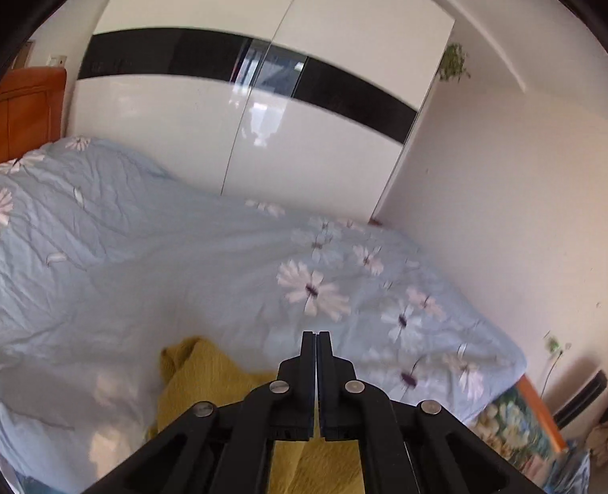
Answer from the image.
Pixel [175, 236] appears at a camera distance of 65.6cm.
Measured from the camera, pixel [492, 342] is 65.3cm away.
In this photo, of pixel [494, 393] and pixel [315, 218], the one closer to the camera is pixel [494, 393].
